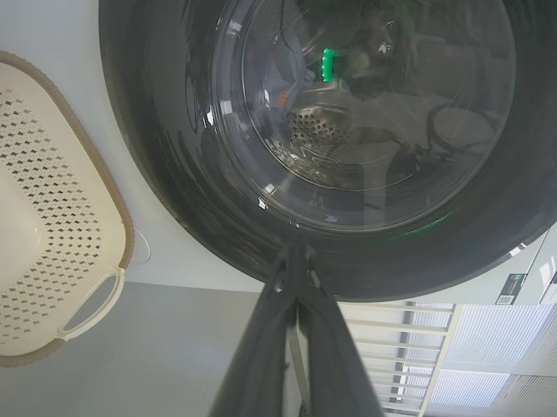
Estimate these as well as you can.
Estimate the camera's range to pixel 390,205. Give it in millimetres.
325 millimetres

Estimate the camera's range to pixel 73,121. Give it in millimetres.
342 millimetres

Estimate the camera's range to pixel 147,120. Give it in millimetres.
289 millimetres

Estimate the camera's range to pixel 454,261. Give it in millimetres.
292 millimetres

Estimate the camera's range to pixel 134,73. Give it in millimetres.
264 millimetres

